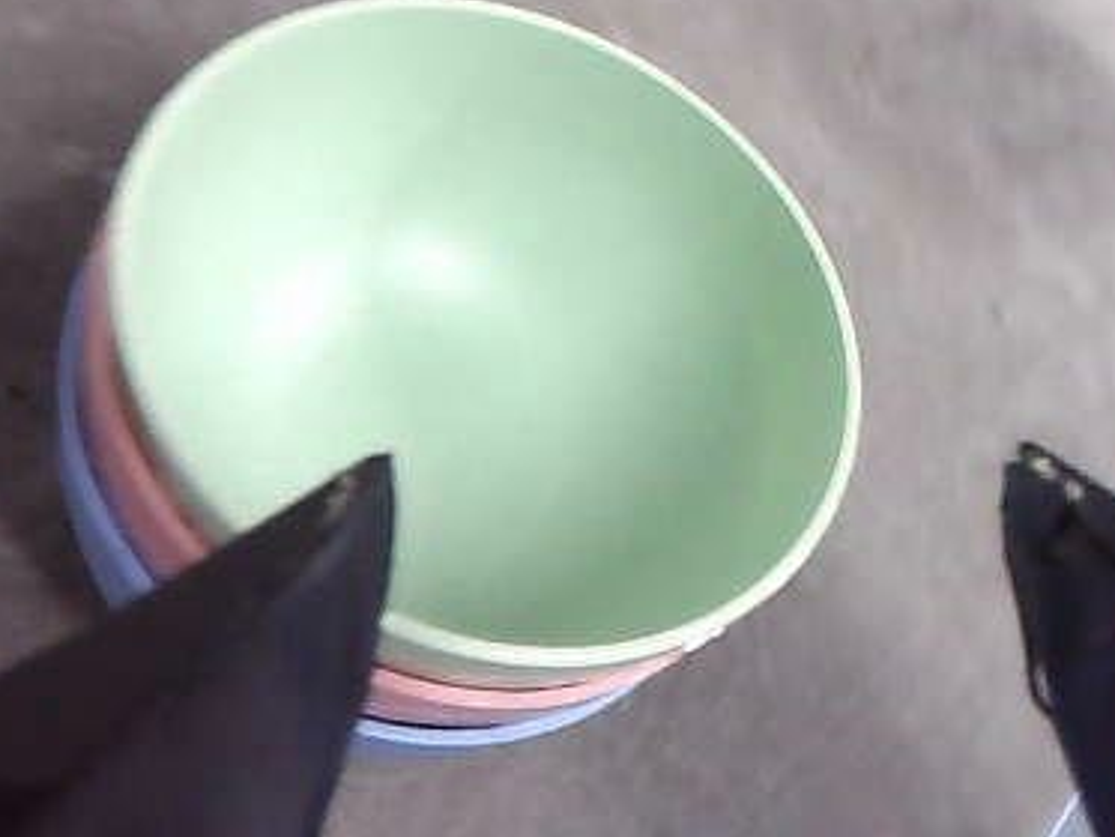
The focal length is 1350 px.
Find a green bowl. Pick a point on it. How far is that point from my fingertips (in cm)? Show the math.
Where the fingertips would meet: at (703, 494), depth: about 13.3 cm
Green bowl: at (476, 324), depth: about 36.0 cm
Ahead = object depth - fingertip depth = 36.0 - 13.3 = 22.7 cm
Right of the fingertips: about -6.0 cm
Down from the fingertips: about 0.1 cm
Total distance = sqrt(ahead^2 + right^2 + down^2) = sqrt(22.7^2 + (-6.0)^2 + 0.1^2) = 23.5 cm
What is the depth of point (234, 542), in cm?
11.0
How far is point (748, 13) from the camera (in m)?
0.567
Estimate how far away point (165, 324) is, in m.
0.267
